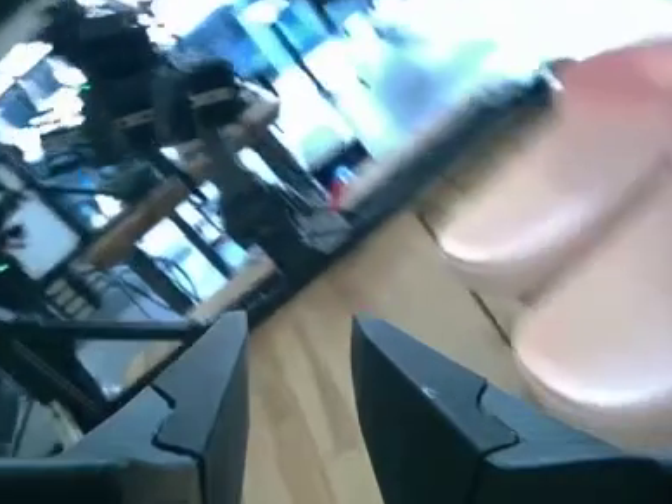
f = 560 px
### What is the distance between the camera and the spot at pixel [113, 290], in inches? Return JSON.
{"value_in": 70.5}

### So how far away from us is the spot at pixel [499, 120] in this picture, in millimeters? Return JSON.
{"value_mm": 763}

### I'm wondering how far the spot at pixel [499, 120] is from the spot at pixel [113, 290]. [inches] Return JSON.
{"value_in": 56.1}

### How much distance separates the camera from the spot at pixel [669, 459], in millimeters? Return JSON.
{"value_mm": 39}

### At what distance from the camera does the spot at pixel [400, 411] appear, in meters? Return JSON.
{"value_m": 0.082}

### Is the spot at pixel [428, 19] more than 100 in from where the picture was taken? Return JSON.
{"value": true}

